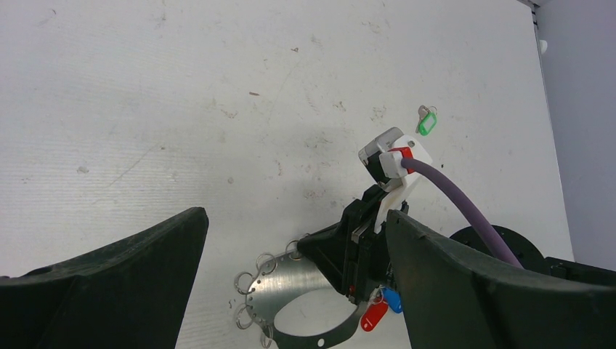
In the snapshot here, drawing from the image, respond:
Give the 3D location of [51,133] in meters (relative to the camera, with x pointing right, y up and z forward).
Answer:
(-0.229, 0.040, 0.279)

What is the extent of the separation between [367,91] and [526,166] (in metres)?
0.414

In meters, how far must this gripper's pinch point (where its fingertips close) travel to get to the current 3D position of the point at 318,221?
0.246

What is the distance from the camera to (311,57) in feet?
1.400

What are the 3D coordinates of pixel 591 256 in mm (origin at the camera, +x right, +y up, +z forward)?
(635, -173, 691)

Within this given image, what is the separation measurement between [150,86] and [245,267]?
0.710ft

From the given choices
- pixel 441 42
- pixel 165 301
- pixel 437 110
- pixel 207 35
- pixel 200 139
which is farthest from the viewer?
pixel 441 42

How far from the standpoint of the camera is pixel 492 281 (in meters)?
0.067

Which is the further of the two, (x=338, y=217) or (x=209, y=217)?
(x=338, y=217)

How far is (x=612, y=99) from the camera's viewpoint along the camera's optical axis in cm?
67.9

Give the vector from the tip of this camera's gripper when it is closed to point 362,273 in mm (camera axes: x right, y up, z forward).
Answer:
(54, -65, 123)

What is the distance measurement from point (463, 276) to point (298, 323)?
320 mm

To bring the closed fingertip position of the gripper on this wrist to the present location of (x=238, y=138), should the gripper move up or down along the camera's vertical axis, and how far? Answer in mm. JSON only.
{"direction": "up", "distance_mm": 63}

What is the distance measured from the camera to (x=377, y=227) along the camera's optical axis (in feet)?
0.850

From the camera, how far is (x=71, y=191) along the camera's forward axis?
0.279 meters

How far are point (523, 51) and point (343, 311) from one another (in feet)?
2.355

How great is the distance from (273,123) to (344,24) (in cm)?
20.6

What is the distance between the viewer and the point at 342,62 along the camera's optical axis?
45.1cm

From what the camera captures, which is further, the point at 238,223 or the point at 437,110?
the point at 437,110

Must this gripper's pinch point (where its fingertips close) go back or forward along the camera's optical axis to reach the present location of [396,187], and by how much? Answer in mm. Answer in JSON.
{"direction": "forward", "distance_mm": 91}

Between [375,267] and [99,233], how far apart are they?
251 mm

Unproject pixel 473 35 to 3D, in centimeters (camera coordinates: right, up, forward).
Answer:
(33.5, 28.6, 62.5)

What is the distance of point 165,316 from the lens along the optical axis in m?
0.108

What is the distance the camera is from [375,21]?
19.60 inches

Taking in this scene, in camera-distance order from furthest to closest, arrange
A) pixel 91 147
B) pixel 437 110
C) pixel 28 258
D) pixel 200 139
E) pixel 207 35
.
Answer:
1. pixel 437 110
2. pixel 207 35
3. pixel 200 139
4. pixel 91 147
5. pixel 28 258

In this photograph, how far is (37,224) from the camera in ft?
0.867

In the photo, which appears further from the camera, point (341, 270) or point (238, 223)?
point (238, 223)
